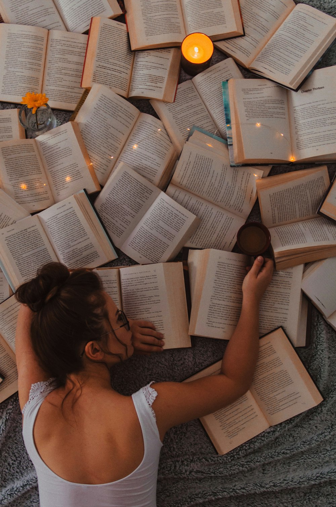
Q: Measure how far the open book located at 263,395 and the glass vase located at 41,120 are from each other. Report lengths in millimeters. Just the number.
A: 773
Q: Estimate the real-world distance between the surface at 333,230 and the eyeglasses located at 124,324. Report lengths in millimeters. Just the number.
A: 491
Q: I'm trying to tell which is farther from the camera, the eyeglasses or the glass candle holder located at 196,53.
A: glass candle holder
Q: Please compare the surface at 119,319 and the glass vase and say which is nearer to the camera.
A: surface at 119,319
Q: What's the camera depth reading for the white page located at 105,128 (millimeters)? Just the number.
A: 1103
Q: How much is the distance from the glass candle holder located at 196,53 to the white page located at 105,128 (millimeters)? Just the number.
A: 260
